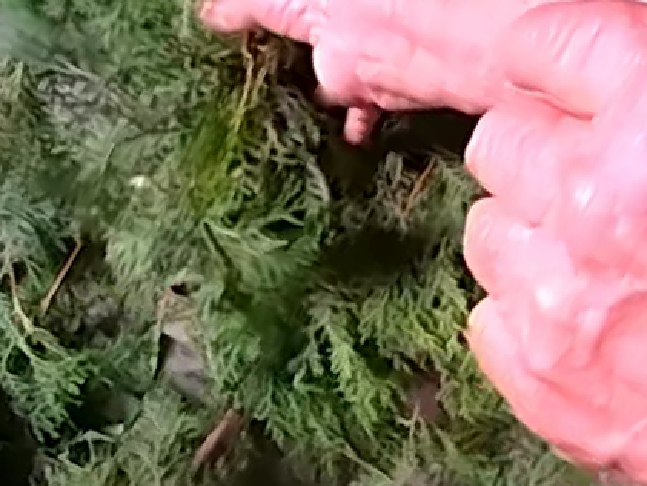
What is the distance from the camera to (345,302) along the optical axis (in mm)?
547

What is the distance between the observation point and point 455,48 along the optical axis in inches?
14.05

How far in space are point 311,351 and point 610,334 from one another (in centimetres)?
45.1

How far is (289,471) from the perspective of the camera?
24.25 inches

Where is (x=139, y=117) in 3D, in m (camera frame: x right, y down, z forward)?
(-0.102, -0.069, 0.533)

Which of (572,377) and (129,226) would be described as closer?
(572,377)

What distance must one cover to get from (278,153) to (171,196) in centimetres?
6.4

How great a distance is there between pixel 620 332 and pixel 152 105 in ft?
1.342

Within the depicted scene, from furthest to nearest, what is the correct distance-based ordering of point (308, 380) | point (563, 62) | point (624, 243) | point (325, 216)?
1. point (308, 380)
2. point (325, 216)
3. point (563, 62)
4. point (624, 243)

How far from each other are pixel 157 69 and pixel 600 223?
402 mm

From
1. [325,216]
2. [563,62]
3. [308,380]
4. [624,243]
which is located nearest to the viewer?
[624,243]

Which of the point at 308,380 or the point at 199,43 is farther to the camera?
the point at 308,380

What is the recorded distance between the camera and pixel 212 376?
2.030 feet

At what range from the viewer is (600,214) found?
154 millimetres

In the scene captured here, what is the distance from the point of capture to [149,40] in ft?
1.698

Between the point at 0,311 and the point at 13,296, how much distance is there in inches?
0.49

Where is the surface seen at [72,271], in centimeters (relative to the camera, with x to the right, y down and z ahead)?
(-17.0, 1.9, 64.7)

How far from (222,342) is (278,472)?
9.1cm

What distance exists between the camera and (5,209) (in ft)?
2.067

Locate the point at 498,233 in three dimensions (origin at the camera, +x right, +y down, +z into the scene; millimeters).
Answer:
(35, -2, 196)

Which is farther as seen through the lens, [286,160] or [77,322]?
[77,322]

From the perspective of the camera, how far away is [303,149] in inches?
21.35

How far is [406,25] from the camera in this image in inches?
14.69
